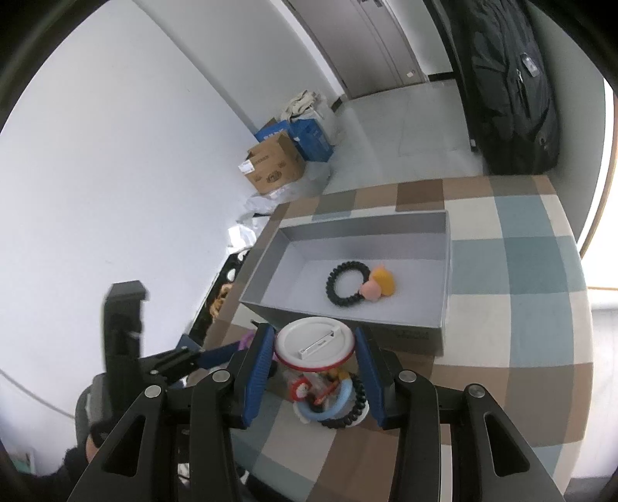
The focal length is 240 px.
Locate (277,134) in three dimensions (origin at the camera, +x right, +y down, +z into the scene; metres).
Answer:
(-0.195, -0.687, 1.075)

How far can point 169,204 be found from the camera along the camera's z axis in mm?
874

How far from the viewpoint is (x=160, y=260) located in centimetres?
86.4

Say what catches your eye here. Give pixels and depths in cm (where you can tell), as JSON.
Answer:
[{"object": "grey box", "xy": [444, 270]}, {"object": "black coil hair tie", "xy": [345, 284]}, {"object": "white round badge", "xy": [314, 343], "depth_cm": 11.5}]

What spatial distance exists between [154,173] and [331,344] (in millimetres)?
1074

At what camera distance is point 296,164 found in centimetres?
110.1

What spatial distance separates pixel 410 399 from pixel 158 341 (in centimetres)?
110.1

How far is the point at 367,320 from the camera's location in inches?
5.67

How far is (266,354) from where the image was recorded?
0.099 metres

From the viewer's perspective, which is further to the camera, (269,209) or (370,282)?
(269,209)

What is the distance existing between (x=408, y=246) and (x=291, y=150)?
1.059m

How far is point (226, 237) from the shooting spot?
112.8 centimetres

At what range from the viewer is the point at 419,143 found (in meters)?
1.046

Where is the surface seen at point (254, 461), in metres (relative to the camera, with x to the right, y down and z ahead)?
(-0.060, 0.189, 0.171)

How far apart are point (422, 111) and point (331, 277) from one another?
162.2cm

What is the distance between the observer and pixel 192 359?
0.202 meters

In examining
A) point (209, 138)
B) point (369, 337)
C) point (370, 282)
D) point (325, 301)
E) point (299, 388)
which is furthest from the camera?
point (209, 138)
